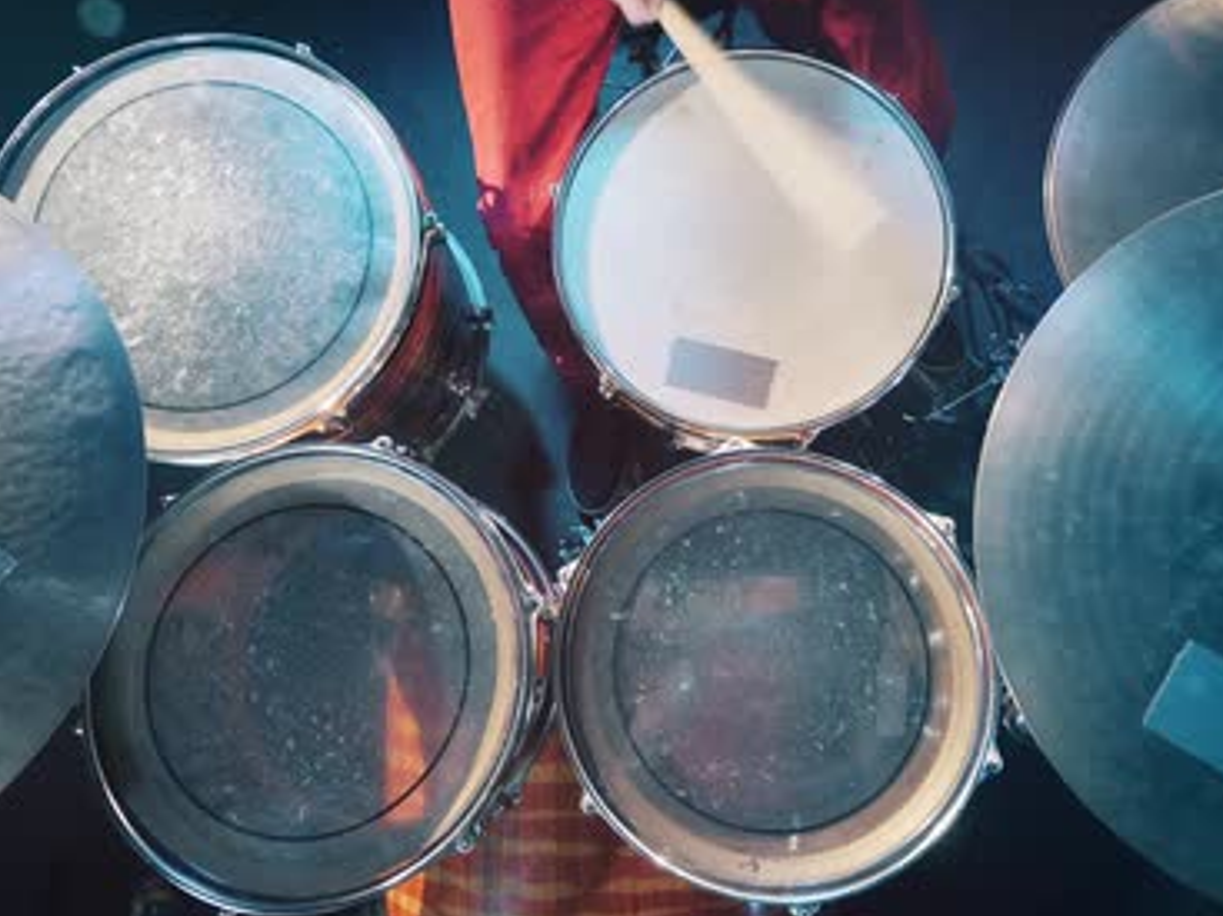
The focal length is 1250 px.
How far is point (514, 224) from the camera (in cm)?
116.9
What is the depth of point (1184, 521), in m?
0.77
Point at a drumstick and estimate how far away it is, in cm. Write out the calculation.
Pixel: (781, 141)
Endpoints: (661, 1), (871, 238)
Size in pixels = √((871 − 661)² + (238 − 1)²) = 317 px
Actual size ≈ 26.6 cm
Distance = focal length × actual size ÷ size in pixels = 1250 × 26.6 ÷ 317 = 104.9 cm
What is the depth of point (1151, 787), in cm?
77.6
